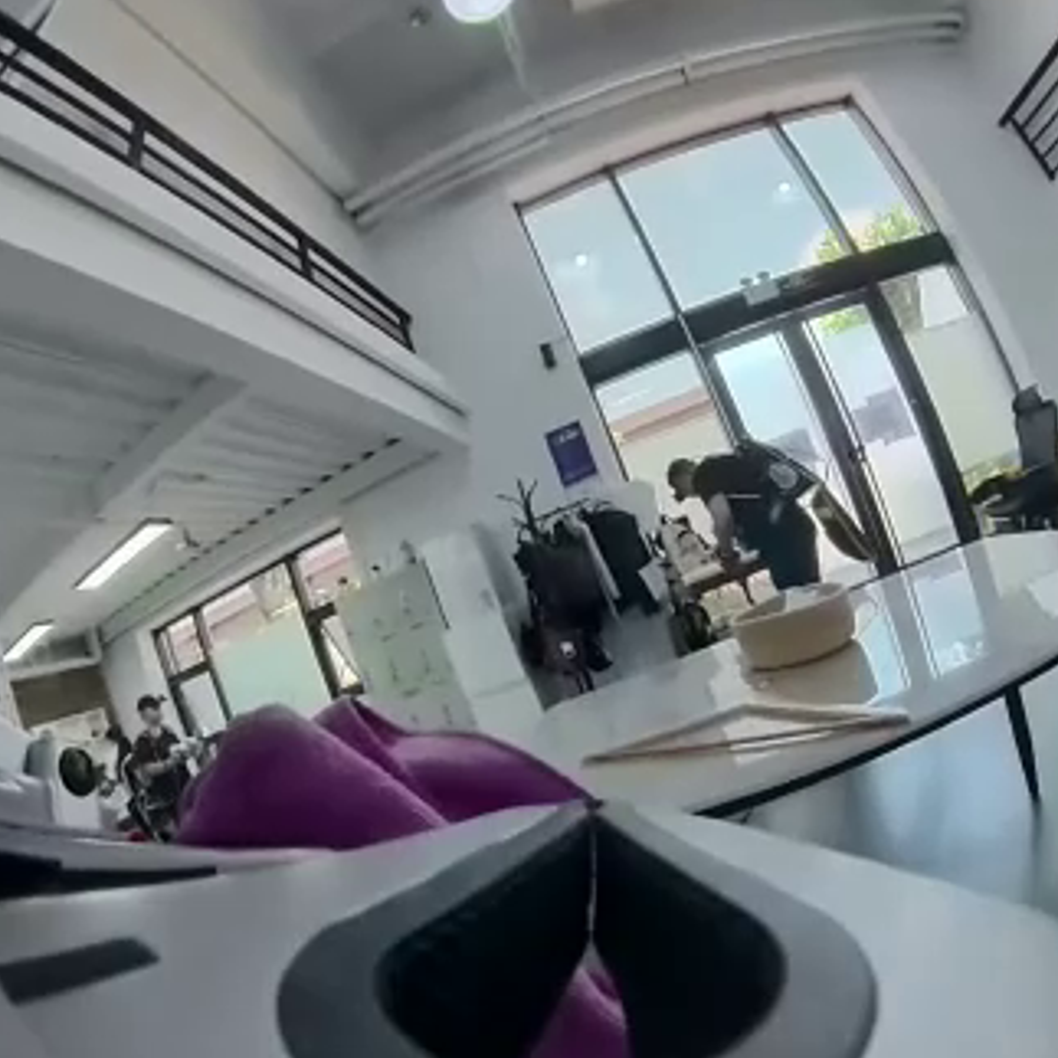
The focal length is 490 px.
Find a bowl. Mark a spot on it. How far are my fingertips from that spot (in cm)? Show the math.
Where the fingertips would meet: at (562, 793), depth ≈ 10.7 cm
Bowl: at (800, 630), depth ≈ 76.0 cm
Ahead = object depth − fingertip depth = 76.0 − 10.7 = 65.3 cm
Right of the fingertips ≈ 34.0 cm
Down from the fingertips ≈ 5.9 cm
Straight-line distance = √(ahead² + right² + down²) = √(65.3² + 34.0² + 5.9²) = 73.9 cm
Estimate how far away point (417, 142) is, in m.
3.62
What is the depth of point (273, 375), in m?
2.01
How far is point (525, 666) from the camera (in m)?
3.47
